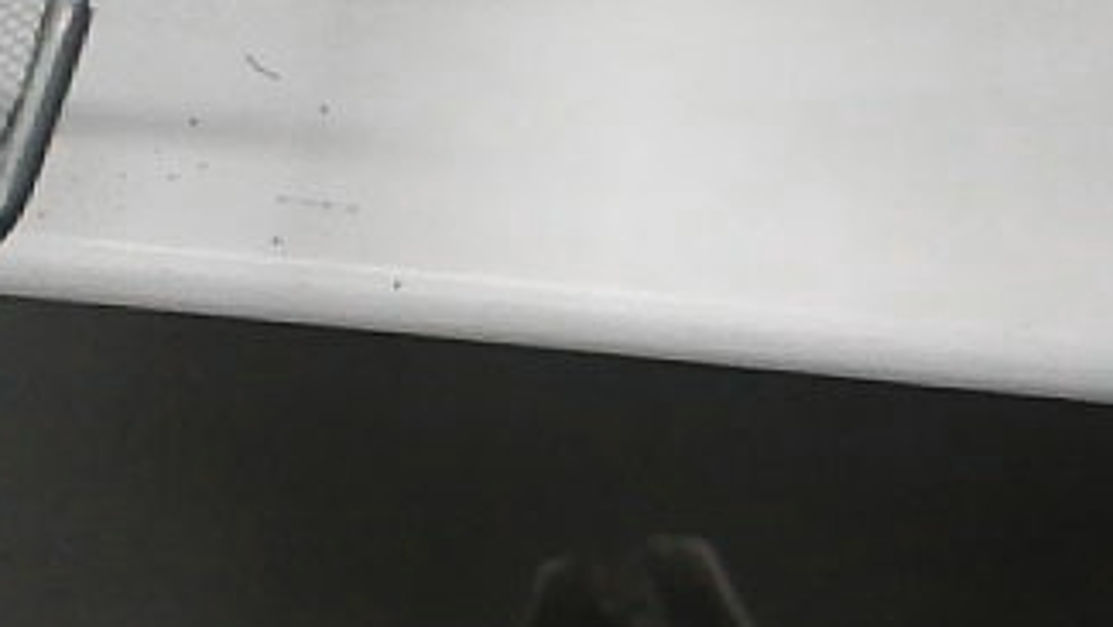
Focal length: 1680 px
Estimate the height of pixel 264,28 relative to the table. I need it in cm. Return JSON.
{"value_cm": 0.0}
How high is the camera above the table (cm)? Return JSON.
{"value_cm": 36.7}
